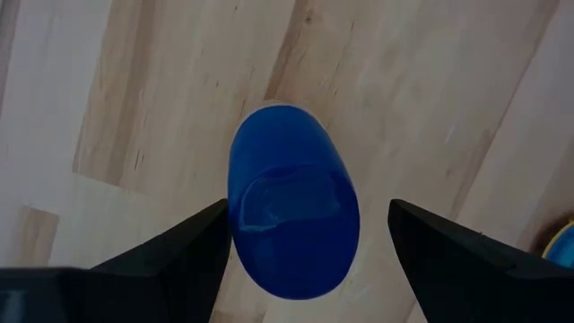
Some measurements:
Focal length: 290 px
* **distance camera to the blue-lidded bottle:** 8 centimetres
